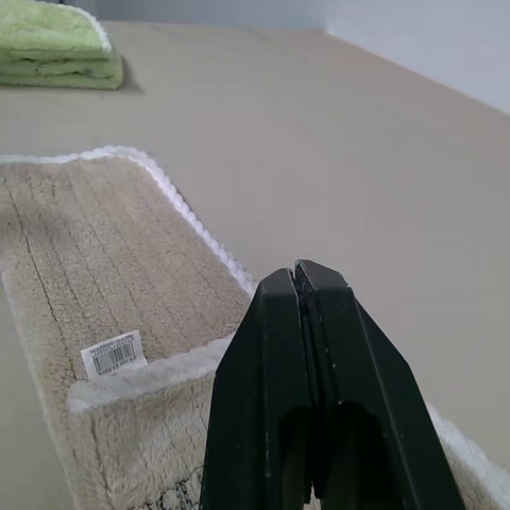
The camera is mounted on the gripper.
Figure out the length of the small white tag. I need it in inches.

Roughly 0.9 inches.

